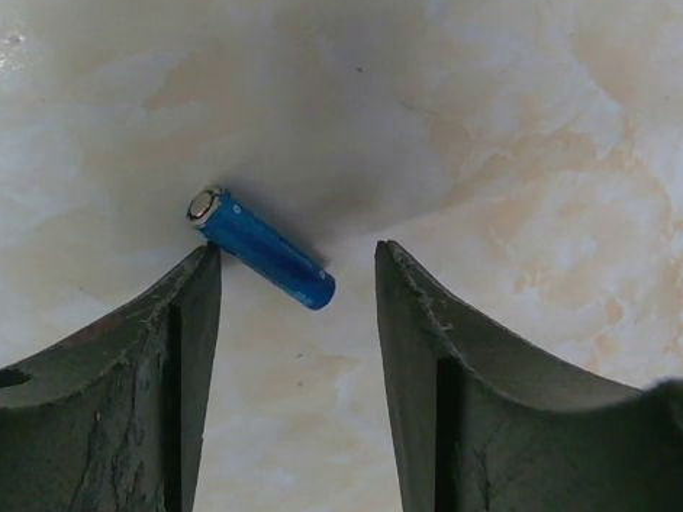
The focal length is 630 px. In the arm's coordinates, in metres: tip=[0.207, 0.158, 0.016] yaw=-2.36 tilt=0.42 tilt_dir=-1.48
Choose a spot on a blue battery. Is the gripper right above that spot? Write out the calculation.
Blue battery: at (228, 224)
Going straight down, the gripper lands at: (295, 255)
Offset right in the image ~ -0.015 m
Offset up in the image ~ 0.012 m
Image right, in the arm's axes = (cos(yaw), sin(yaw)) = (cos(-2.36), sin(-2.36)) = (-0.710, -0.704)
Image up, in the arm's axes = (-sin(yaw), cos(yaw)) = (0.704, -0.710)
Move = offset right * image right + offset up * image up = -0.015 * (-0.710, -0.704) + 0.012 * (0.704, -0.710) = (0.019, 0.002) m
Goal = tip + move = (0.207, 0.158) + (0.019, 0.002) = (0.226, 0.160) m
Length of the move = sqrt(0.019**2 + 0.002**2) = 0.019 m
Lined up (within 0.02 m)? 0.019 < 0.02, so yes
